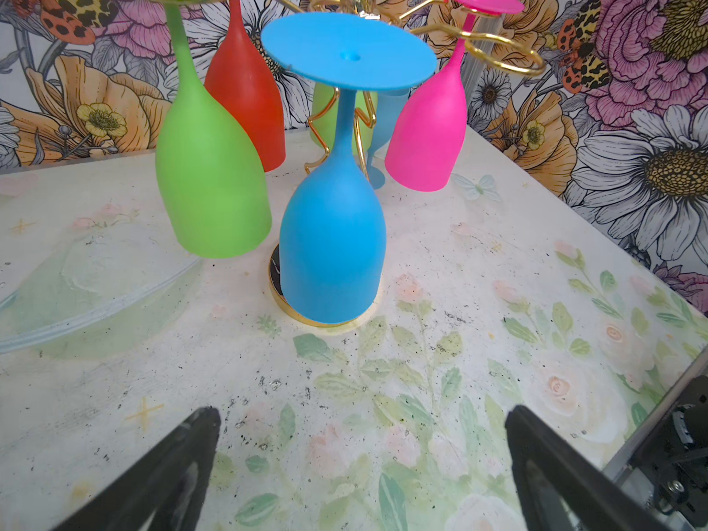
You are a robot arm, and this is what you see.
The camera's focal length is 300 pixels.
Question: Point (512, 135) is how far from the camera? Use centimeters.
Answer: approx. 77.0cm

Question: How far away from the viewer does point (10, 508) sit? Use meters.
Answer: approx. 0.257m

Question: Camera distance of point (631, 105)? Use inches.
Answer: approx. 21.5in

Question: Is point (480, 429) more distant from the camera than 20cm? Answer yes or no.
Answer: yes

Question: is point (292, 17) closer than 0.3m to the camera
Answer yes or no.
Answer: yes

